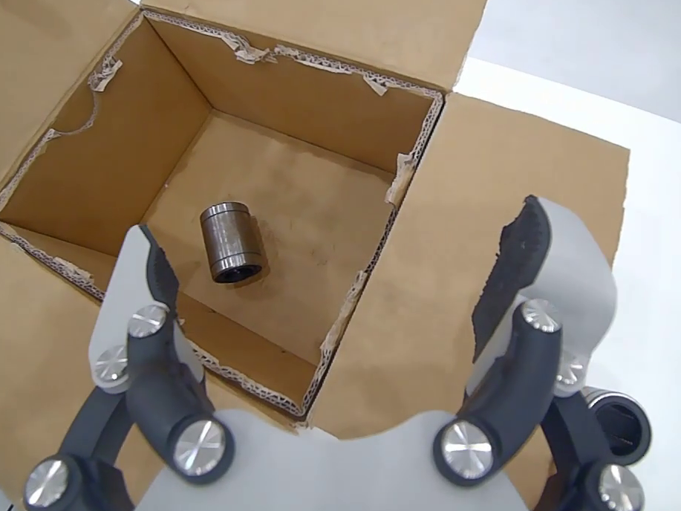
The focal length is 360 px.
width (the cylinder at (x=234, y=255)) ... 5cm
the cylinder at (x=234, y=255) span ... 8cm
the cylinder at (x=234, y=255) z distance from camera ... 34cm
